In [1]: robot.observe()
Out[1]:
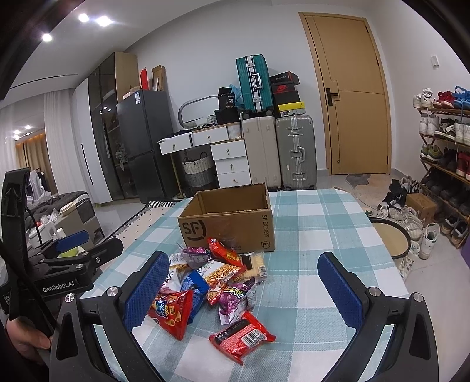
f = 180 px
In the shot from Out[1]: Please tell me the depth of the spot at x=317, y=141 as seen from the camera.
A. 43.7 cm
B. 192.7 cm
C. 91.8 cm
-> B
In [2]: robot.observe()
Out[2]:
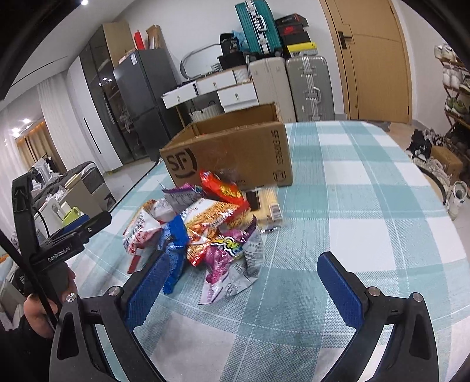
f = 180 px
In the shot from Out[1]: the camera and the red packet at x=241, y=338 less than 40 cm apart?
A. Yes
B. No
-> A
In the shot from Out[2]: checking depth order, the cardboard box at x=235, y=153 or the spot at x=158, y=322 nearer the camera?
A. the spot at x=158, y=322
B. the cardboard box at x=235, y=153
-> A
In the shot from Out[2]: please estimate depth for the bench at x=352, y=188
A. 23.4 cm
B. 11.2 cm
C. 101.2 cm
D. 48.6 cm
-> A
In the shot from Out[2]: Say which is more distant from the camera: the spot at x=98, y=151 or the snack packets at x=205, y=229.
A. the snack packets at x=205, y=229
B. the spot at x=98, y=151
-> B
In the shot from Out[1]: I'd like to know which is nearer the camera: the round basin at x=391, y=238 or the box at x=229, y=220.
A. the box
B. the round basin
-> A
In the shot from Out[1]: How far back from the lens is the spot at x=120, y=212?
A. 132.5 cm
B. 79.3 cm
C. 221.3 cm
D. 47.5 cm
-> C
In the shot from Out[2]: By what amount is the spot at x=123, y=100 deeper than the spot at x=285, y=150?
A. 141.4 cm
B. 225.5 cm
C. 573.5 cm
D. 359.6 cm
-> A
